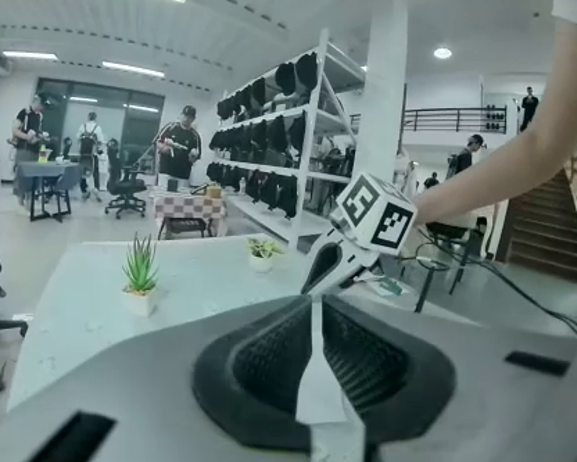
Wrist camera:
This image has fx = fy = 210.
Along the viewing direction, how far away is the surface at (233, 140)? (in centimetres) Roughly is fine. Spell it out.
one hundred ninety-nine centimetres
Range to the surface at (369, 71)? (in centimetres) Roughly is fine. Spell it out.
one hundred twenty-six centimetres
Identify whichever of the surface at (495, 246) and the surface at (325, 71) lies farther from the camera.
the surface at (495, 246)
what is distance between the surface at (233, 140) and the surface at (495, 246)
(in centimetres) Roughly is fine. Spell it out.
three hundred fifty-two centimetres
